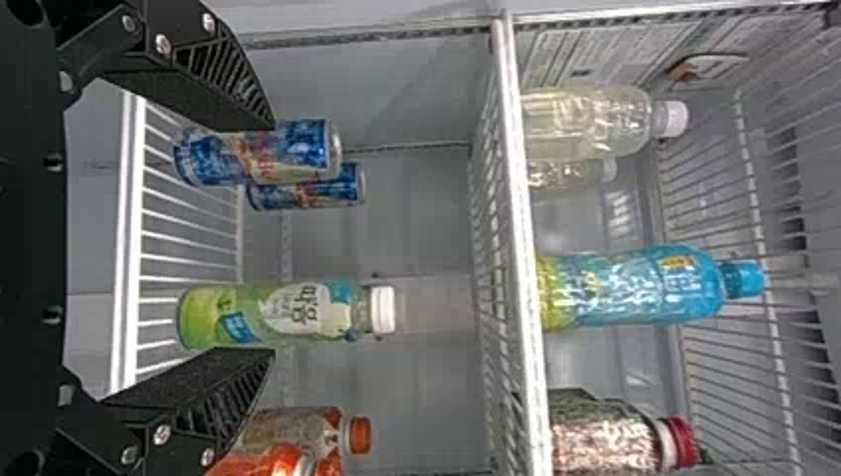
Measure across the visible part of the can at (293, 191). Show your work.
Real size ≈ 13.2 cm
Edges: (249, 197), (363, 182)
Size in pixels = √((363 - 249)² + (197 - 182)²) = 115 px
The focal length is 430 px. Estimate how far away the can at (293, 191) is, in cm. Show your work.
Distance = focal length × real size / size in pixels = 430 × 13.2 / 115 = 49.4 cm
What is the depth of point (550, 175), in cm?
46.7
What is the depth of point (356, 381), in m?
0.632
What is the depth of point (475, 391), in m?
0.622
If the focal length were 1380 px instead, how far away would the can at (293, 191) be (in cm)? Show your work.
Distance = focal length × real size / size in pixels = 1380 × 13.2 / 115 = 158.4 cm
